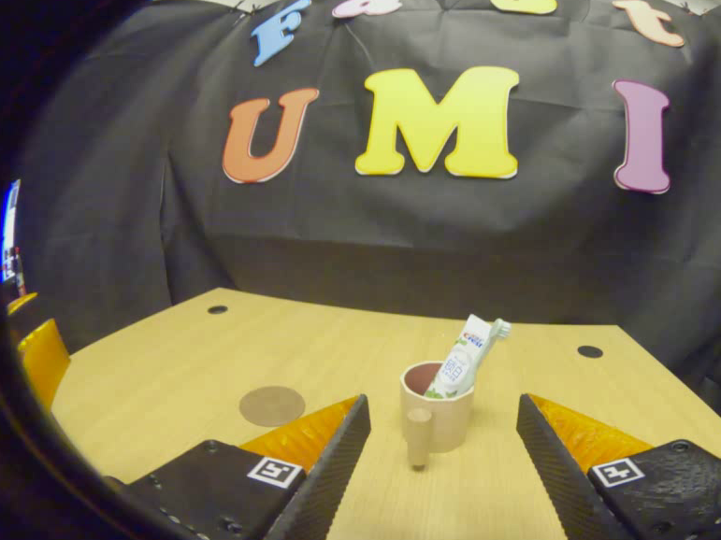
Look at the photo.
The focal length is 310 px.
Q: I'd like to know which is nearer the camera: the wooden desktop at 239,346 or the surface at 237,417.
A: the surface at 237,417
